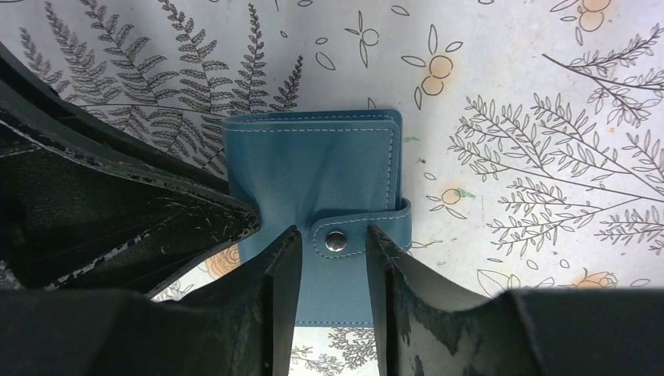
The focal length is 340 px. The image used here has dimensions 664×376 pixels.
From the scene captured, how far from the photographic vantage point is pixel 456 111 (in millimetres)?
146

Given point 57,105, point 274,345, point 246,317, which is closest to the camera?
point 246,317

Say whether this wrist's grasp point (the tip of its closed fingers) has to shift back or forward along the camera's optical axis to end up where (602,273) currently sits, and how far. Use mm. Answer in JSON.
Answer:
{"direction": "forward", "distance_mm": 19}

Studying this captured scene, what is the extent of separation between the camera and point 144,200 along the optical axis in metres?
0.114

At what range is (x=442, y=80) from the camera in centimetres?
14.2

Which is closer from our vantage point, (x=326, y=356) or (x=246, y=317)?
(x=246, y=317)

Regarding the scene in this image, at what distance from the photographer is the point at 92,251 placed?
4.23 inches

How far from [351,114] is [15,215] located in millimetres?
114

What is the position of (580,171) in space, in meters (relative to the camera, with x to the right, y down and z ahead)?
(0.110, -0.009, 0.151)

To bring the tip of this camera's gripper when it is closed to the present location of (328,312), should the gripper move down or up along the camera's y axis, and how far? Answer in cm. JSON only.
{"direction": "down", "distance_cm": 4.1}

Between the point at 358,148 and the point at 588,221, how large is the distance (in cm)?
11.7

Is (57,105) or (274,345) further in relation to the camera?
(57,105)

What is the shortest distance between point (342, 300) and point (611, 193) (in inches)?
5.26

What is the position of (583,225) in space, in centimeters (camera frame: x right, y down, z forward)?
(11.9, 1.6, 16.0)

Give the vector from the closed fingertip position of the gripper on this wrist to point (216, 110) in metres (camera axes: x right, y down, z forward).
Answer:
(-0.053, -0.055, 0.004)

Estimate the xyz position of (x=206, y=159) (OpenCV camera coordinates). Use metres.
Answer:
(-0.062, -0.016, 0.162)

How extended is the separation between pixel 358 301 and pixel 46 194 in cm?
12.6

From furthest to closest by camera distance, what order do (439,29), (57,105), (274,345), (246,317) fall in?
1. (439,29)
2. (57,105)
3. (274,345)
4. (246,317)

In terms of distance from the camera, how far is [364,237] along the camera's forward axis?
14.9 centimetres

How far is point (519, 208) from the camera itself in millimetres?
159

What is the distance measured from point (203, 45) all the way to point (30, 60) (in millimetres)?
82

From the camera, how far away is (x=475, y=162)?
153 mm

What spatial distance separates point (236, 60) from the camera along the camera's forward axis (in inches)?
5.70

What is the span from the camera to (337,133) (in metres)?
0.135

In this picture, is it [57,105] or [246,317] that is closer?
[246,317]

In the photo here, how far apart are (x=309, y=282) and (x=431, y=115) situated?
94mm

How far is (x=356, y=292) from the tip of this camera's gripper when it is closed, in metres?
0.033
